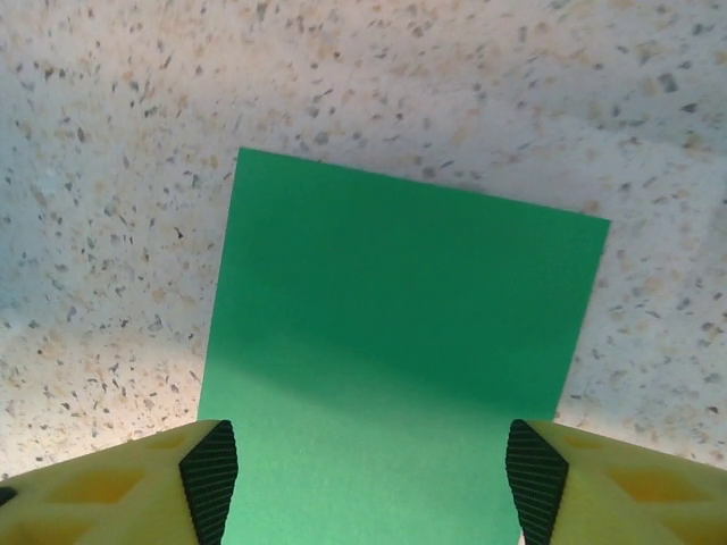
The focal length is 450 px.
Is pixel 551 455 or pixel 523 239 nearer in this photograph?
pixel 551 455

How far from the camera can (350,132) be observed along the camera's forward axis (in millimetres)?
114

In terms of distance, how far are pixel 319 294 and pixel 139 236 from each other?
5.5 cm

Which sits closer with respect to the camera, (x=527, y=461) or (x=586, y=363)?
(x=527, y=461)

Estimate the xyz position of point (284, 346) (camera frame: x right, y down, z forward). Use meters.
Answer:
(-0.022, 0.019, 0.124)

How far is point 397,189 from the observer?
11.5cm

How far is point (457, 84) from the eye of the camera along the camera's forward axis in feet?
0.36

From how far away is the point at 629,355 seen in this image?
11.2 cm

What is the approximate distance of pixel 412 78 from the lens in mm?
111

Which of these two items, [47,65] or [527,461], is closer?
[527,461]

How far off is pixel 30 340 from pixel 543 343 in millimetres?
150

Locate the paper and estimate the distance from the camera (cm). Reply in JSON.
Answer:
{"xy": [398, 342], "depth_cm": 12.0}

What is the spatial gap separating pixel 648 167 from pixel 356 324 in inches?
3.23

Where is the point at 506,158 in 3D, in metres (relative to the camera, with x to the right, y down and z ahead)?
(0.035, -0.030, 0.110)

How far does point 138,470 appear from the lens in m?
0.07

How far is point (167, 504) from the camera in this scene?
64 mm

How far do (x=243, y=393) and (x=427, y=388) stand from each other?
0.172 feet

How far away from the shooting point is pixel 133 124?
0.12m
